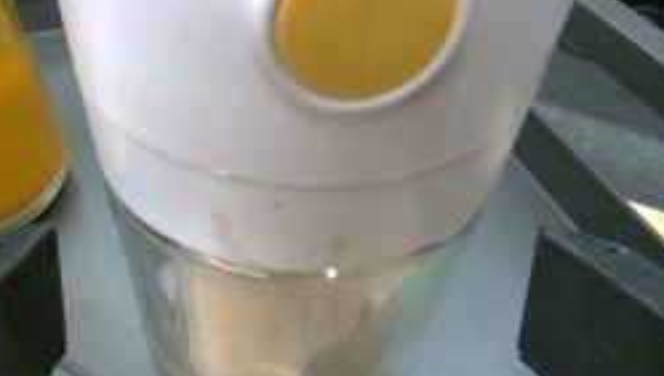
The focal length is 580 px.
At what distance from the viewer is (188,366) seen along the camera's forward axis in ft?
0.31

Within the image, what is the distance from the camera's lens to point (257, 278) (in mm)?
74

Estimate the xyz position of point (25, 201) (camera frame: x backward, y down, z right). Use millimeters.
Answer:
(-158, 4, -89)

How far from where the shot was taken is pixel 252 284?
7.4cm

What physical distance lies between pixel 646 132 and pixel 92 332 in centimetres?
159.2

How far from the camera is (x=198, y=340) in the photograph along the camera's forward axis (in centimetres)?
8.7

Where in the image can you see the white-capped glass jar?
(305, 161)

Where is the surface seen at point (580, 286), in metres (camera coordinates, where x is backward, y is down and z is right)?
(-0.087, 0.014, 0.034)

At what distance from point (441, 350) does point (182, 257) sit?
102mm

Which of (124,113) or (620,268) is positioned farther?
(620,268)

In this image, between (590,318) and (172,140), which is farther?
(590,318)

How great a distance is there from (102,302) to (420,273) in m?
0.10

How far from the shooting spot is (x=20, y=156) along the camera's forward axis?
0.15 m

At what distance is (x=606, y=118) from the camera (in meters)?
1.54

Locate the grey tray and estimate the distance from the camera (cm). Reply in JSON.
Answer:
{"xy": [476, 345], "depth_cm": 16.0}

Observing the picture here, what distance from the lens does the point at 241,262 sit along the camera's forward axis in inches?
2.82

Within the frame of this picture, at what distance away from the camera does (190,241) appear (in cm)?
7.1

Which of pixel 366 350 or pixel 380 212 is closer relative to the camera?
pixel 380 212
